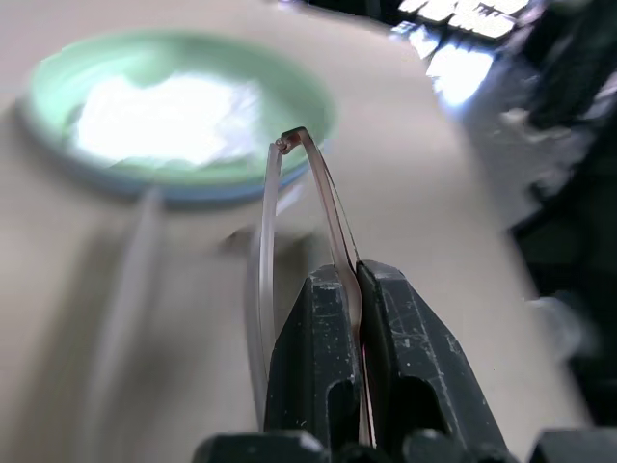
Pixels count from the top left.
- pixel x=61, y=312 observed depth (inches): 6.5
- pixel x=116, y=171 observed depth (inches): 8.0
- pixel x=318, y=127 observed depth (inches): 10.7
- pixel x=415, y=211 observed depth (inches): 10.4
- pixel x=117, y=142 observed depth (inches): 9.1
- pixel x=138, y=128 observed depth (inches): 9.6
